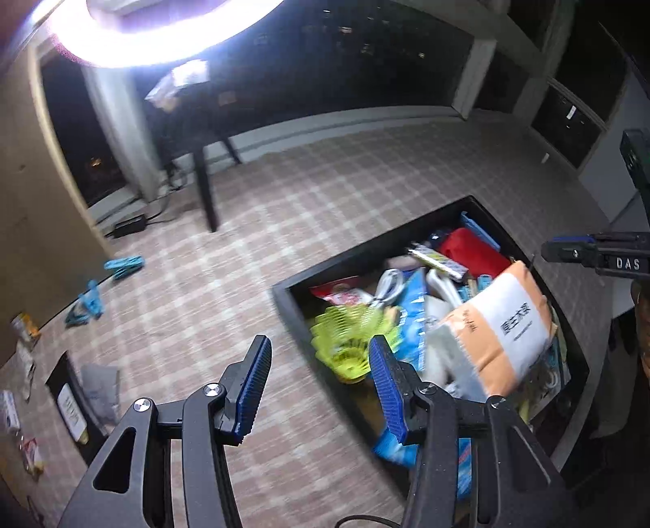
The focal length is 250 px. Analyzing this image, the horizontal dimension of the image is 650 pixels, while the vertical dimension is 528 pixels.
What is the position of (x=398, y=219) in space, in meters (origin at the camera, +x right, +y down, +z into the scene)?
(0.105, -0.075, 0.322)

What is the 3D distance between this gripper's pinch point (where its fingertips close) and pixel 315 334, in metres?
0.061

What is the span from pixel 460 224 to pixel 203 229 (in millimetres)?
343

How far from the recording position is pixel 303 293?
226mm

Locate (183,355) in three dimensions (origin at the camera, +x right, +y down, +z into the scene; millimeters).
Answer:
(-137, 80, 214)

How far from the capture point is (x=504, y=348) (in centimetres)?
13.9

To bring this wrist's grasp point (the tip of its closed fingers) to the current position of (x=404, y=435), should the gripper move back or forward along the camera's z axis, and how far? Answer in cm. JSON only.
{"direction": "back", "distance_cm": 6.9}

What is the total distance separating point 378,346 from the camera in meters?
0.104

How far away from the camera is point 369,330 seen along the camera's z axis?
0.197 m

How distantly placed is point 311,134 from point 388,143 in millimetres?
147

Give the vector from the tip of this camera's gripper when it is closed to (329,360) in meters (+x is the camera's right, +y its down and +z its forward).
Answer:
(0.006, 0.031, 0.054)

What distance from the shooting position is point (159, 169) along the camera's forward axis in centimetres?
30.6

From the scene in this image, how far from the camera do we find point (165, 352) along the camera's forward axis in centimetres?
21.3

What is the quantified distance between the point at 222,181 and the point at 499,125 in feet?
3.194

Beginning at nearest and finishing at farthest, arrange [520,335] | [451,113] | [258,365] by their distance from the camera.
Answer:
[258,365] → [520,335] → [451,113]

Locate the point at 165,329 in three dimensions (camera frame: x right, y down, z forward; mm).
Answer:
(-165, 58, 224)

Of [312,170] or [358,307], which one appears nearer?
[358,307]

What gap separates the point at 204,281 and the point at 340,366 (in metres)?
0.171

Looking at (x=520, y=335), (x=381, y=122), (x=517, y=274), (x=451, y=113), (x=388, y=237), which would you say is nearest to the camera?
(x=520, y=335)

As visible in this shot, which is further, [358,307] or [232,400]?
[358,307]

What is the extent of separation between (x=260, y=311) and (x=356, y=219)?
16.6 centimetres

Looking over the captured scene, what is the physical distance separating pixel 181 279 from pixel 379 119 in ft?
1.609

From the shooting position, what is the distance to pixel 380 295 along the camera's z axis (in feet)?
0.708

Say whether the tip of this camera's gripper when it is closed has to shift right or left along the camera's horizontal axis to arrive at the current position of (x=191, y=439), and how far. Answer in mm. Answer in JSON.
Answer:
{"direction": "left", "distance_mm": 35}

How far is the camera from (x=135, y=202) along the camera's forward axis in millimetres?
298

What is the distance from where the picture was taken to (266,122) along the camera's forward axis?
1.226 feet

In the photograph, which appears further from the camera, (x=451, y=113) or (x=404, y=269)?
(x=451, y=113)
